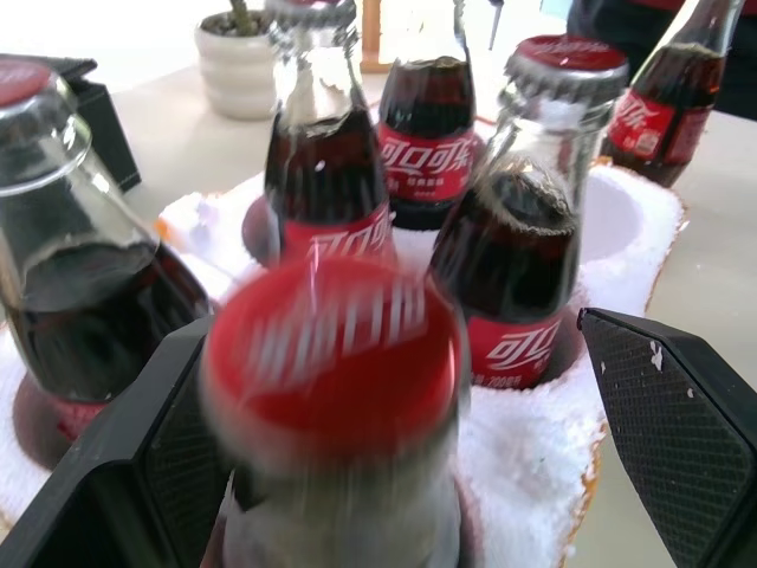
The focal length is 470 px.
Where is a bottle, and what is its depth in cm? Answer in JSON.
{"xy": [658, 123], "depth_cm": 29.5}
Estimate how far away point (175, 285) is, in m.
0.141
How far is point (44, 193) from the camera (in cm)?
10.7
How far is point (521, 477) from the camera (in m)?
0.130
